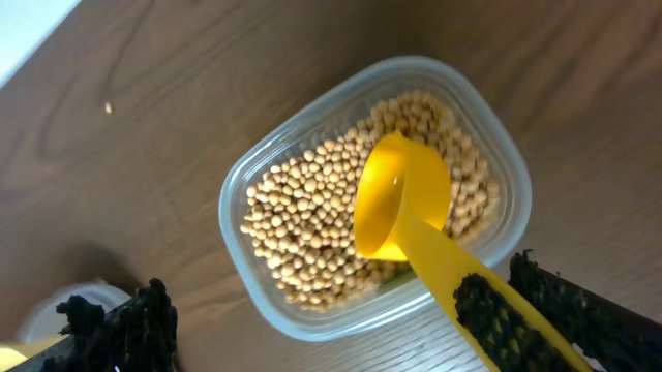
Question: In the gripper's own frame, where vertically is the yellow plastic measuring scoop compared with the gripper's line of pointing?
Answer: up by 0.9 centimeters

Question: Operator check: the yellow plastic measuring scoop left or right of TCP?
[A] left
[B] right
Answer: B

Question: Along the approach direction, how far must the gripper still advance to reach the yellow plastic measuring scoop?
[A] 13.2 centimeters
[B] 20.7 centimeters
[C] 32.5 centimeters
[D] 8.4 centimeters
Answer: D

